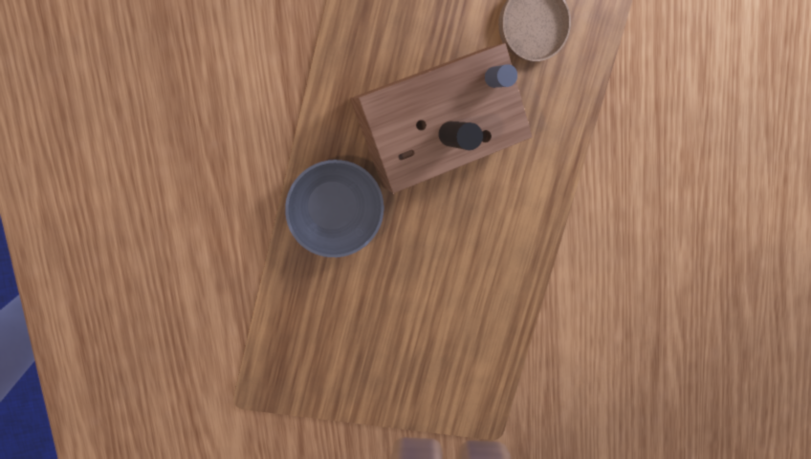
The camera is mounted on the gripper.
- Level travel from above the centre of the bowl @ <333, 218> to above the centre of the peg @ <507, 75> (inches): 7
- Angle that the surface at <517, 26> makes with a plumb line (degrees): 90
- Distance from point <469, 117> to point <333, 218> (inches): 6
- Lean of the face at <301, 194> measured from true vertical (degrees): 46
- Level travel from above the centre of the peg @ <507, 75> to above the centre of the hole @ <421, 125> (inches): 3
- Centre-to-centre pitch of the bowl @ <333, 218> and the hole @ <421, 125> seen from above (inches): 4
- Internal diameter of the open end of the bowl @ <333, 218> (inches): 3
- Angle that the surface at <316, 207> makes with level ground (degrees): 0
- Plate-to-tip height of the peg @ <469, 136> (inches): 2
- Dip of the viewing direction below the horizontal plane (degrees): 72
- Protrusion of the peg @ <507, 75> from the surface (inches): 1
